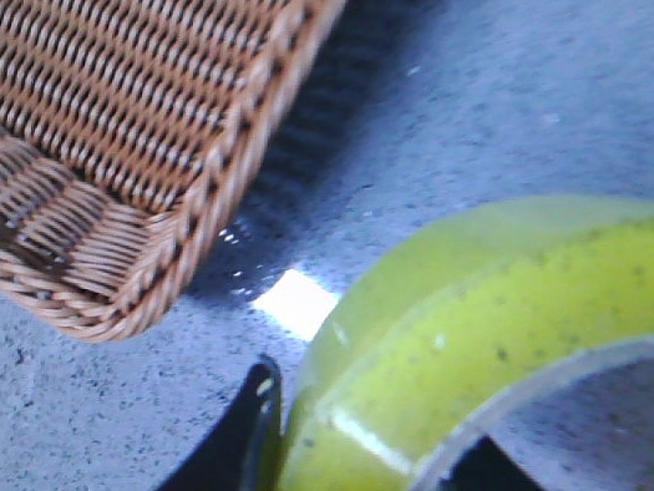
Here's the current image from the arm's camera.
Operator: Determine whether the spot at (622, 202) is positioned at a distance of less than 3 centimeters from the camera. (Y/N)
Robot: N
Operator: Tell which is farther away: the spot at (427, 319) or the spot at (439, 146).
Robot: the spot at (439, 146)
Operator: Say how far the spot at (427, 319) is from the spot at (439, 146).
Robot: 18.6 centimeters
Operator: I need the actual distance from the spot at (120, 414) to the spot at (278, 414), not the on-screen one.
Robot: 20.7 centimeters
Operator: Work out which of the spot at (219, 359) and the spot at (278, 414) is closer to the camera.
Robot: the spot at (278, 414)
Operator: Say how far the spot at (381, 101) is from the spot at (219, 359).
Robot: 13.1 centimeters
